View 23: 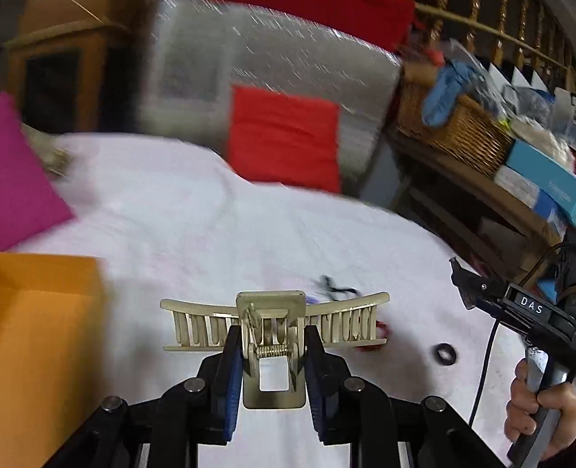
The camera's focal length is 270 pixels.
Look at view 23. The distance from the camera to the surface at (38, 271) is twenty-one centimetres.
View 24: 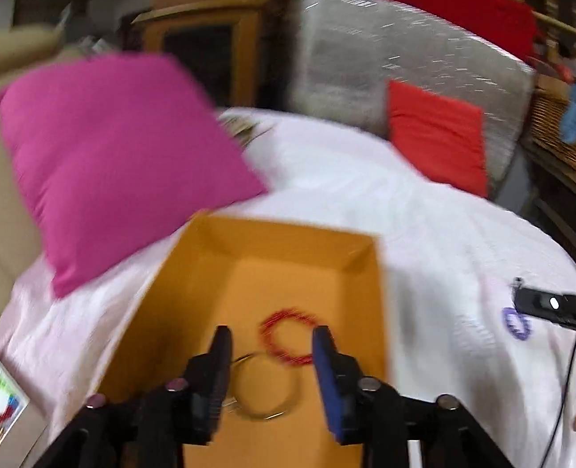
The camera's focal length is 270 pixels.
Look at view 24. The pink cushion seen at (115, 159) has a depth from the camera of twenty-seven centimetres.
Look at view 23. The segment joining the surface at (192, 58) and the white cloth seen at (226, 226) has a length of seventy-four centimetres.
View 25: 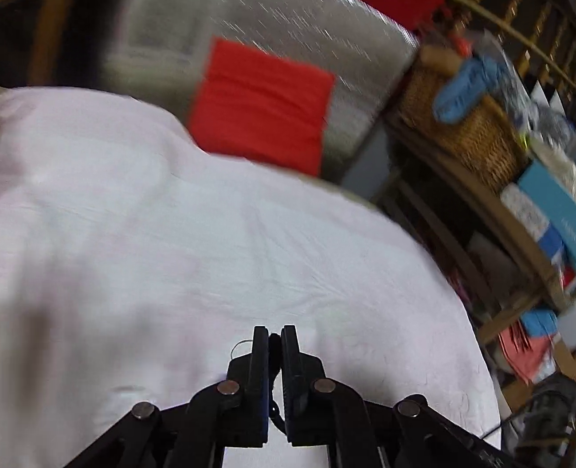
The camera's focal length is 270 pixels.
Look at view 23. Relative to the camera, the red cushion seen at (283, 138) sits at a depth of eighty-eight centimetres.
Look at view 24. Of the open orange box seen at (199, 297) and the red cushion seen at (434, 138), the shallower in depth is the open orange box.
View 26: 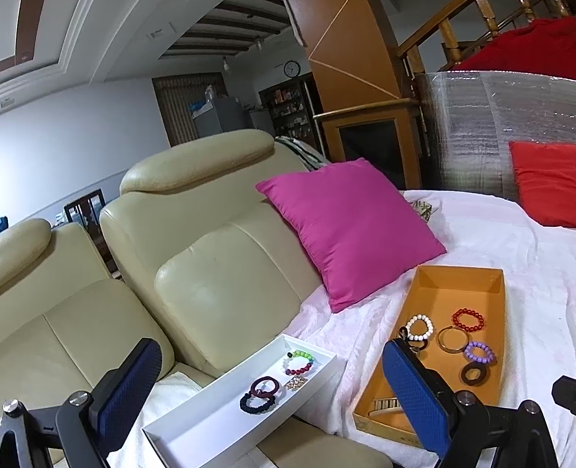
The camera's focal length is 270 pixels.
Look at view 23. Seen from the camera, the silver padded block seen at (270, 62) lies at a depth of eighty-six centimetres.
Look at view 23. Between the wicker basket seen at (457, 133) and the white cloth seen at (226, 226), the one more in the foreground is the white cloth.
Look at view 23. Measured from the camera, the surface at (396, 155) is one hundred eighteen centimetres away.
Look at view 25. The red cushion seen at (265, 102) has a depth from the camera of seventy centimetres.
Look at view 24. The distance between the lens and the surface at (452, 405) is six centimetres.
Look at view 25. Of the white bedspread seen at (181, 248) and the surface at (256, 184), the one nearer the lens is the white bedspread seen at (181, 248).
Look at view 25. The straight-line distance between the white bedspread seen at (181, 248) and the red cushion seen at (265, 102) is fifty-five centimetres.
